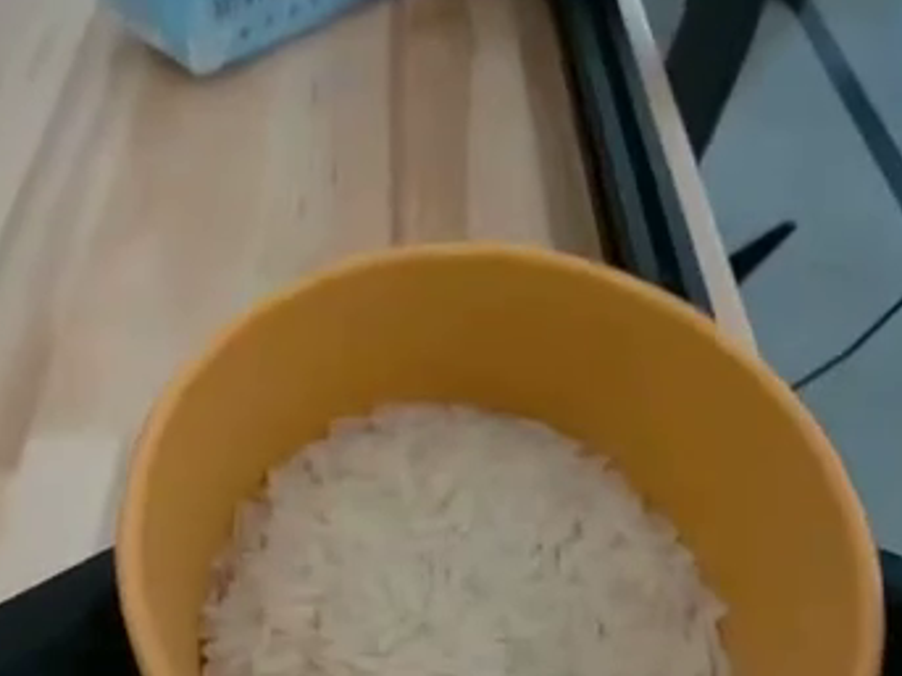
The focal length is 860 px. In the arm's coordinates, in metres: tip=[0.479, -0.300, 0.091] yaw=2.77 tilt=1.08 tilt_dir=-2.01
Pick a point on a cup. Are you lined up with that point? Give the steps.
Cup: at (498, 566)
Going straight down, the gripper lands at: (497, 558)
Offset right in the picture ≈ -0.001 m
Offset up in the picture ≈ -0.004 m
Picture right, in the arm's axes = (cos(yaw), sin(yaw)) = (cos(2.77), sin(2.77)) = (-0.932, 0.363)
Picture up, in the arm's axes = (-sin(yaw), cos(yaw)) = (-0.363, -0.932)
Move = offset right · picture right + offset up · picture up = -0.001 · (-0.932, 0.363) + (-0.004) · (-0.363, -0.932) = (0.002, 0.003) m
Target = tip + move = (0.479, -0.300) + (0.002, 0.003) = (0.481, -0.297) m
Length of the move = √(0.002² + 0.003²) = 0.004 m
Lined up (within 0.02 m)? 0.004 < 0.02, so yes
